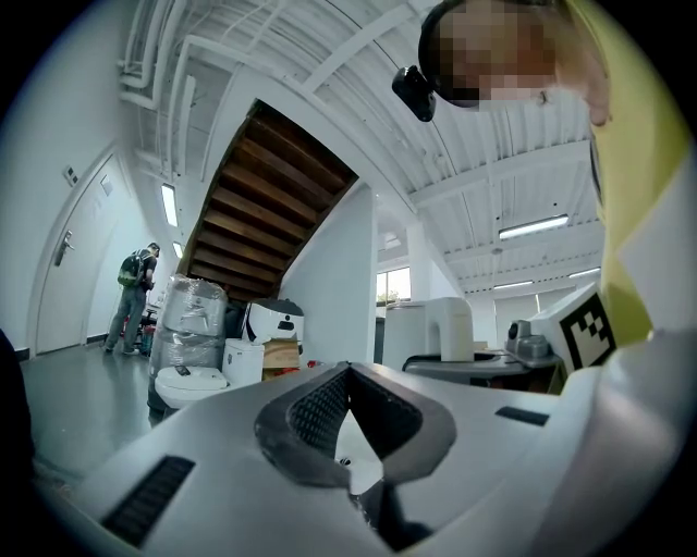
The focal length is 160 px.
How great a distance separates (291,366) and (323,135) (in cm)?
194.1

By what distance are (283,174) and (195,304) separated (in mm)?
1424

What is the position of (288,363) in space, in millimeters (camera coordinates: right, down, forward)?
(-472, 657, 1159)

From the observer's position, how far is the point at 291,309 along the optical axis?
1.569 meters

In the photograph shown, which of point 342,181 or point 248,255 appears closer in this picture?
point 342,181

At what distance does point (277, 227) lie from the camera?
5.923 ft

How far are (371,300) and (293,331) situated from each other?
80.7 centimetres

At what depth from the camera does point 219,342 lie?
1117 millimetres

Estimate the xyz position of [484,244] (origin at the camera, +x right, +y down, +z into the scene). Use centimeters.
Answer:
(271.8, -71.8, 272.6)

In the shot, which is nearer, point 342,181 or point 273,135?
point 273,135

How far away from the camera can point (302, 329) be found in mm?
1623

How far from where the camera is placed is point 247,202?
1521 millimetres

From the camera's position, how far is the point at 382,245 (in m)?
3.575

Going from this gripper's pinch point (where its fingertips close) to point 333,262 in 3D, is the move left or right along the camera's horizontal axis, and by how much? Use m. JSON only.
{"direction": "left", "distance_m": 0.167}

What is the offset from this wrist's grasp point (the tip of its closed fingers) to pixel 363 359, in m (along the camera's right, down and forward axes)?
(0.102, 0.556, 1.069)

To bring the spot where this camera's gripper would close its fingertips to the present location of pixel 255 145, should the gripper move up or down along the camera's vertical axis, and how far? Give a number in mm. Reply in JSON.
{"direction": "up", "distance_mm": 1330}

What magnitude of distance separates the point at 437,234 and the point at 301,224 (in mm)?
2282

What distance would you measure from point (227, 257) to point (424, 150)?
2648 mm

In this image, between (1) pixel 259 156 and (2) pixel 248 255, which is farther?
(2) pixel 248 255

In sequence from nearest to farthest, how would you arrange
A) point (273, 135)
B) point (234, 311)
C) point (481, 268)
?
1. point (273, 135)
2. point (234, 311)
3. point (481, 268)

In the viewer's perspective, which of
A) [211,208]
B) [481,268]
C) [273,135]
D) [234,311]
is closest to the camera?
[273,135]

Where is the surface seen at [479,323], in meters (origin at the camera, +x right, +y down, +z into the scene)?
(4.688, 1.576, 4.886)

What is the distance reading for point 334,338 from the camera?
4.663 ft

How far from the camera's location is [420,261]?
1981 mm

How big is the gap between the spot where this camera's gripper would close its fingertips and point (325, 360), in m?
1.503

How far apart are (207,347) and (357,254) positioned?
1.531 meters

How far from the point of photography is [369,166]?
4.669 ft
